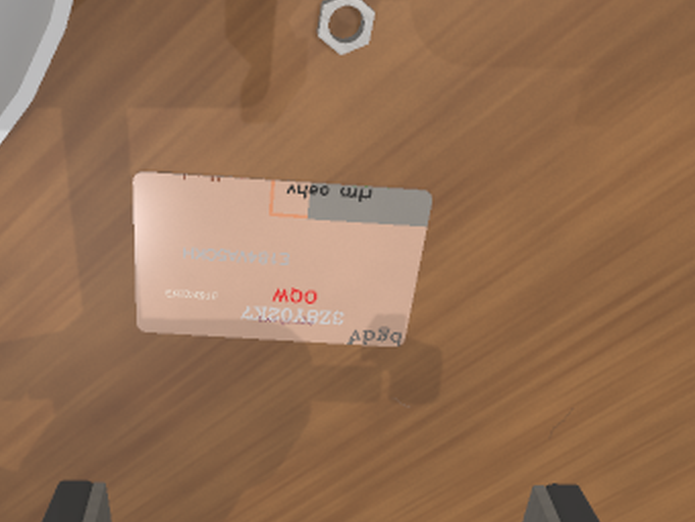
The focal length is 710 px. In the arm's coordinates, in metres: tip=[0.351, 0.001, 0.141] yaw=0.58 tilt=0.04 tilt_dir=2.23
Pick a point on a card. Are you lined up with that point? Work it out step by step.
Card: at (276, 257)
Spot straight below the gripper: (298, 259)
Offset right in the picture ≈ -0.007 m
Offset up in the picture ≈ 0.001 m
Picture right, in the arm's axes = (cos(yaw), sin(yaw)) = (cos(0.58), sin(0.58)) = (0.836, 0.548)
Picture up, in the arm's axes = (-sin(yaw), cos(yaw)) = (-0.548, 0.836)
Move = offset right × picture right + offset up × picture up = -0.007 × (0.836, 0.548) + 0.001 × (-0.548, 0.836) = (-0.006, -0.003) m
New position = tip + move = (0.351, 0.001) + (-0.006, -0.003) = (0.345, -0.002) m
Distance to move = √((-0.006)² + (-0.003)²) = 0.007 m
Lined up (within 0.02 m)? 0.007 < 0.02, so yes
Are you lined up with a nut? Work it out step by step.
Nut: at (359, 35)
Spot straight below the gripper: (298, 259)
Offset right in the picture ≈ 0.013 m
Offset up in the picture ≈ 0.066 m
Picture right, in the arm's axes = (cos(yaw), sin(yaw)) = (cos(0.58), sin(0.58)) = (0.836, 0.548)
Picture up, in the arm's axes = (-sin(yaw), cos(yaw)) = (-0.548, 0.836)
Move = offset right × picture right + offset up × picture up = 0.013 × (0.836, 0.548) + 0.066 × (-0.548, 0.836) = (-0.025, 0.062) m
New position = tip + move = (0.351, 0.001) + (-0.025, 0.062) = (0.326, 0.063) m
Distance to move = √((-0.025)² + 0.062²) = 0.067 m
Lined up (within 0.02 m)? 0.067 ≥ 0.02, so no
